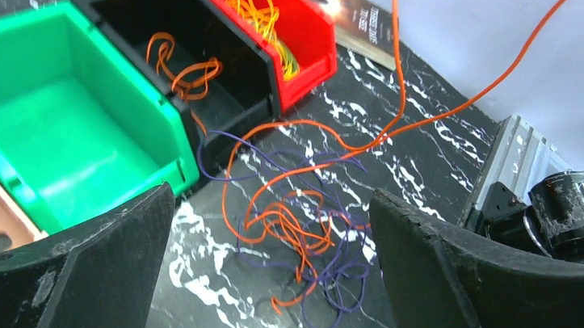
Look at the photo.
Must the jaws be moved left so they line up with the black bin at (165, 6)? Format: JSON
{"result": true}
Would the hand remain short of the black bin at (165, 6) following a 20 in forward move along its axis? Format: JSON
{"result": false}
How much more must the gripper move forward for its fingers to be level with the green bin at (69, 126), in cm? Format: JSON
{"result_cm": 14.1}
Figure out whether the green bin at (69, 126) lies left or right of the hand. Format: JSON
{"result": "left"}
